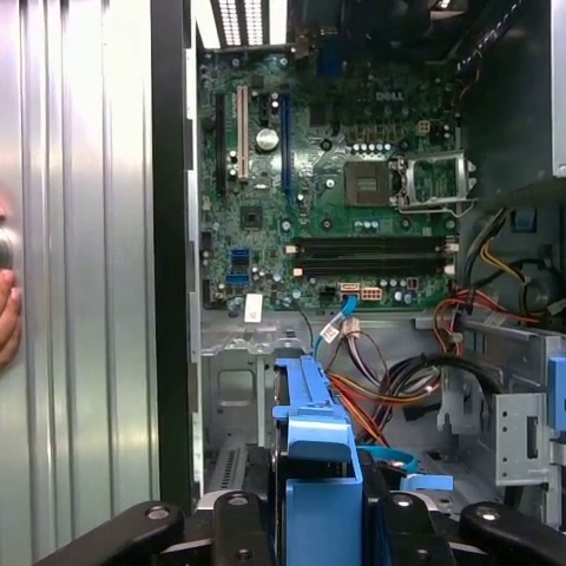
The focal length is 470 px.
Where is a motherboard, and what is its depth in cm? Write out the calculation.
Position in the image: (334, 176)
Opposite edges: (332, 61), (335, 304)
Apparent size = √((335 - 332)² + (304 - 61)²) = 243 px
True size ≈ 22.7 cm
Depth = focal length × true size / apparent size = 470 × 22.7 / 243 = 43.9 cm
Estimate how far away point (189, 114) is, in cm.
28.9
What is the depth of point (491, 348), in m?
0.374
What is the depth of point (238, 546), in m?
0.088
